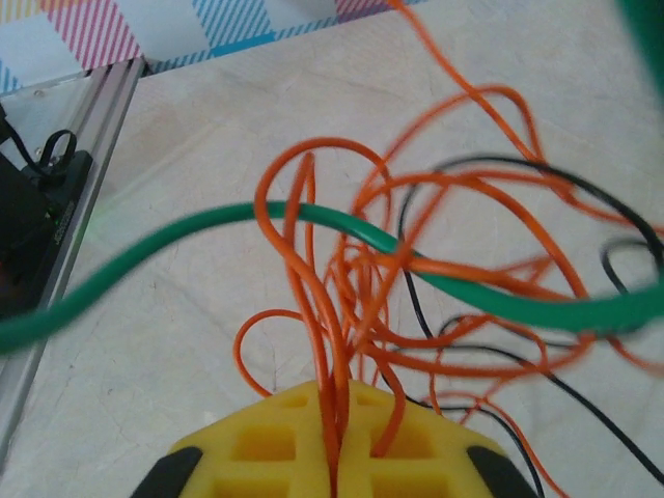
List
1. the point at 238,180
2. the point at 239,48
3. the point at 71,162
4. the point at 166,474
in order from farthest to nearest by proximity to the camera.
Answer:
the point at 239,48 → the point at 71,162 → the point at 238,180 → the point at 166,474

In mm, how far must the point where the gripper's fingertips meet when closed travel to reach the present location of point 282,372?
129

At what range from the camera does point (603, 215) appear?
238 millimetres

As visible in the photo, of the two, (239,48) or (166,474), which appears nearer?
(166,474)

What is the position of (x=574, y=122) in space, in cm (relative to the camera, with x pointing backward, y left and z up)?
(-29.4, -18.0, 9.3)

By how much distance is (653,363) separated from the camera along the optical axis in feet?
0.602

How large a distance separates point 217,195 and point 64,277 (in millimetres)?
126

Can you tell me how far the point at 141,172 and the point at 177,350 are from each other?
19.5 centimetres

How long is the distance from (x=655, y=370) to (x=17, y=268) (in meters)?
0.399

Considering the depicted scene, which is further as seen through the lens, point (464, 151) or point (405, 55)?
point (405, 55)

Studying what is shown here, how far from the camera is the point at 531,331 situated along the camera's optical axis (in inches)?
8.03

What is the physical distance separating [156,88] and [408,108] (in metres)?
0.299

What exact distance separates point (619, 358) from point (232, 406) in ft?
0.619

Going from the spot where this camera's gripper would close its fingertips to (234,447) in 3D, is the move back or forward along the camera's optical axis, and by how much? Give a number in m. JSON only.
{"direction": "back", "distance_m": 0.027}

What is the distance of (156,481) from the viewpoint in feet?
0.185

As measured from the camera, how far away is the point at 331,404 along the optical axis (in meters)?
0.069

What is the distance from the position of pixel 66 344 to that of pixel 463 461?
0.271 m

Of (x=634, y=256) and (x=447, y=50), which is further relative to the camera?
(x=447, y=50)

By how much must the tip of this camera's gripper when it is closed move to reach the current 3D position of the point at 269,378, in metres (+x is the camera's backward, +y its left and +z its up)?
(-0.123, 0.032, -0.033)

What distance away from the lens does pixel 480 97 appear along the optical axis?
1.090 ft

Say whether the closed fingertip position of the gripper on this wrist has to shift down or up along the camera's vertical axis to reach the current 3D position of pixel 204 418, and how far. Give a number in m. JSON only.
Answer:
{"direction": "down", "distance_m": 0.051}

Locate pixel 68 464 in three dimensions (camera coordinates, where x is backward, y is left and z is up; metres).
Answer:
(-0.207, 0.132, -0.110)

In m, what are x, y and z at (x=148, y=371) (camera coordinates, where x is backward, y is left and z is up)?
(-0.232, 0.102, -0.070)

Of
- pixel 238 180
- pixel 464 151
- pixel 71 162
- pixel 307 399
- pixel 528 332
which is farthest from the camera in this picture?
pixel 71 162

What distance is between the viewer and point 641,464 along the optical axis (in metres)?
0.162

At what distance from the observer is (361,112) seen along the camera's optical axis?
35.4 centimetres

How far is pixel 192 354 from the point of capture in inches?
9.22
